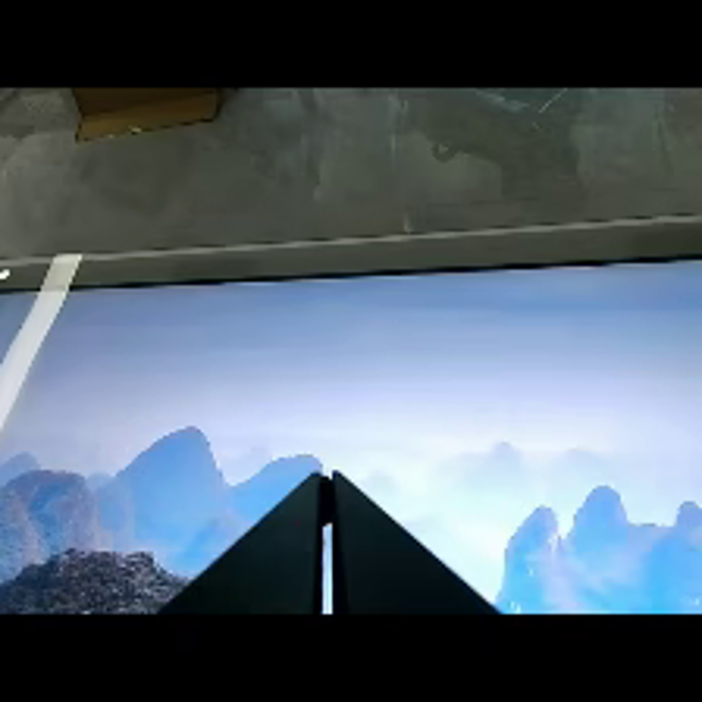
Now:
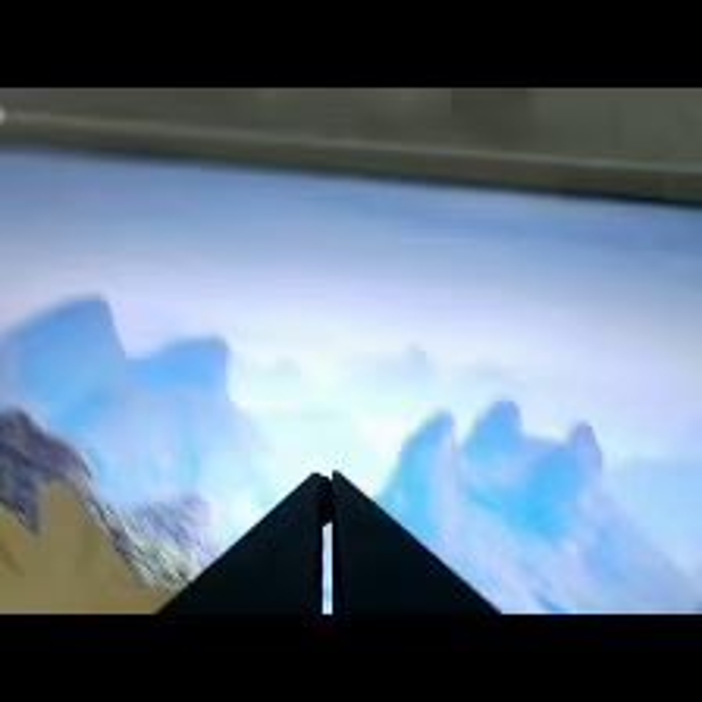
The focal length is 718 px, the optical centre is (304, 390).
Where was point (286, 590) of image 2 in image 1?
on the gripper
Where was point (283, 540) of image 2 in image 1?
on the gripper
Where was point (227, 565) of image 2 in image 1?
on the gripper
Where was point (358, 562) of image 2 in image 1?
on the gripper
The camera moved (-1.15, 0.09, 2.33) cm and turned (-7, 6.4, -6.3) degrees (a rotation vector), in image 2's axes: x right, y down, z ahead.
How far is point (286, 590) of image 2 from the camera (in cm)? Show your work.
Same point in image 1: it moves with the camera, so can't triangulate
Estimated depth ≈ 11.0 cm
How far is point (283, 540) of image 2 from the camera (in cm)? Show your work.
Same point in image 1: it moves with the camera, so can't triangulate
Estimated depth ≈ 12.7 cm
